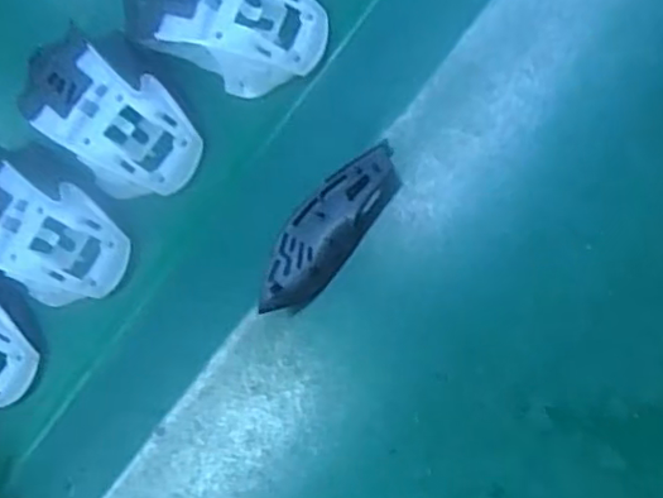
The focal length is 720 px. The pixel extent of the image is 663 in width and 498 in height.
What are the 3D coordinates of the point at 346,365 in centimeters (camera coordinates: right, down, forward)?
(0.9, 6.0, 36.6)

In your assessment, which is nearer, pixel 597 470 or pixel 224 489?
pixel 597 470

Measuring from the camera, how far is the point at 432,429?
34.9 centimetres

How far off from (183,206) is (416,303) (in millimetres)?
144

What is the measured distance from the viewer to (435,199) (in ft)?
1.20

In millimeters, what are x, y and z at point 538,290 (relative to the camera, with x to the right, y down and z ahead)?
(103, 20, 346)

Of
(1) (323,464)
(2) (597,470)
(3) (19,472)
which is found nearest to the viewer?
(2) (597,470)

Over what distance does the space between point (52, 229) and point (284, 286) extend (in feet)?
0.44

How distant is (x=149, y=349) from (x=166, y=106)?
0.13 metres

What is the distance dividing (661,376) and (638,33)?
169 mm

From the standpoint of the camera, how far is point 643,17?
35.4cm

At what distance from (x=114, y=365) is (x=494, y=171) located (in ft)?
0.75

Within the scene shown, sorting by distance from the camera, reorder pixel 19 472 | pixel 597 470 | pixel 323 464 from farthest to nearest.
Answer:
1. pixel 19 472
2. pixel 323 464
3. pixel 597 470

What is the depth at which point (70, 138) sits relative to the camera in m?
0.41

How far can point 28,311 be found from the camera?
1.407 feet

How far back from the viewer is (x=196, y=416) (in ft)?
1.25

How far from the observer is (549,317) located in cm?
34.2

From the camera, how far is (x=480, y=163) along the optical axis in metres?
0.37

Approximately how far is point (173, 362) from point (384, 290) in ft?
0.40

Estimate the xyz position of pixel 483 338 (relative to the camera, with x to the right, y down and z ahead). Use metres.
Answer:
(0.076, 0.044, 0.348)

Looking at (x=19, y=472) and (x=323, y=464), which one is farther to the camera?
(x=19, y=472)

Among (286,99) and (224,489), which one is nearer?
(224,489)

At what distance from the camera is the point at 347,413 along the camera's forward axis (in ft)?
1.19
